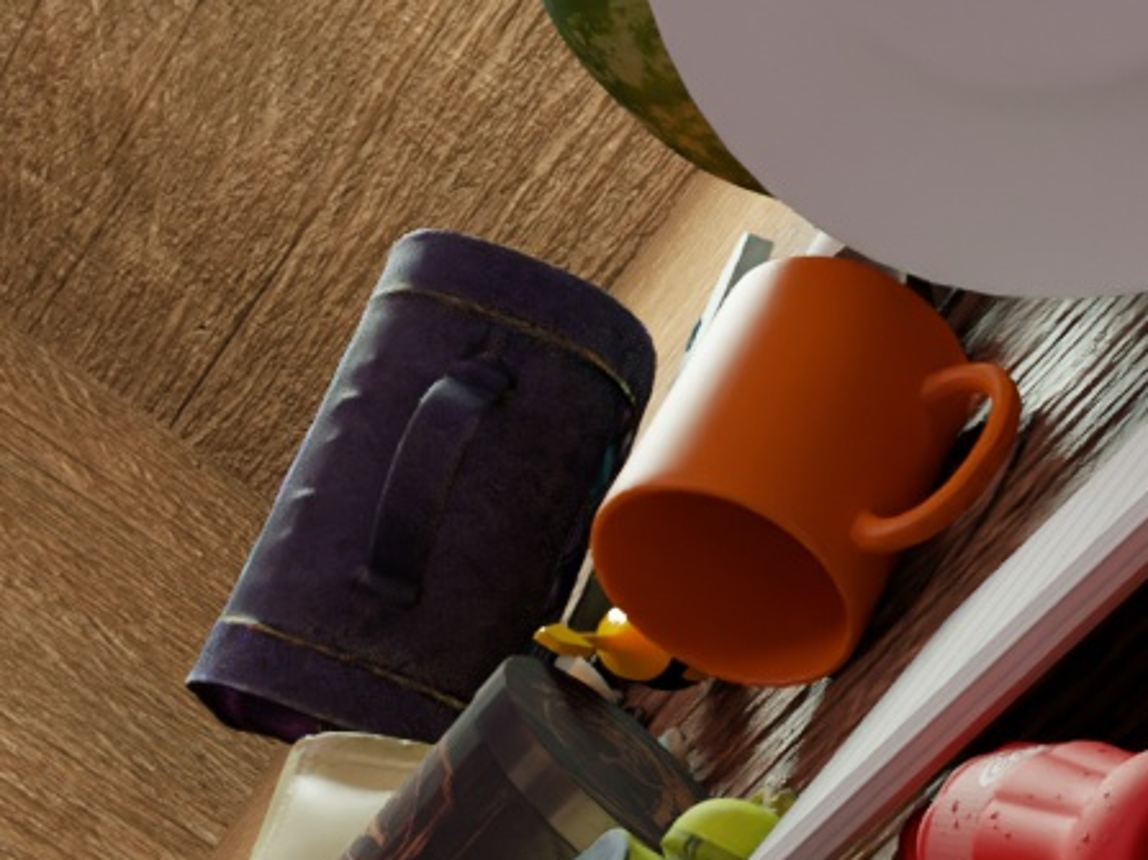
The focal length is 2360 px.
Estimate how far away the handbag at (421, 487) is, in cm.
97.0
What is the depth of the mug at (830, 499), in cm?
64.3
